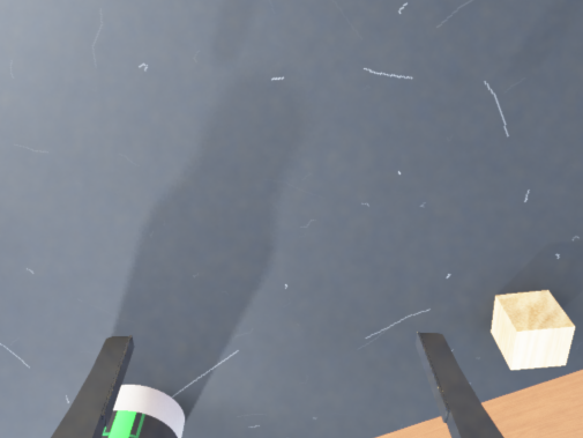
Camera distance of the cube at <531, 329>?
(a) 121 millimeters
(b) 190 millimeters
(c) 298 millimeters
b
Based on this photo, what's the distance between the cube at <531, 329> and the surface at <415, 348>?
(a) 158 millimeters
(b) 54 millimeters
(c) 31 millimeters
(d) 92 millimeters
b
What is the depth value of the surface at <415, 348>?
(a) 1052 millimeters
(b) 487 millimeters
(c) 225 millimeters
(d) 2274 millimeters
c
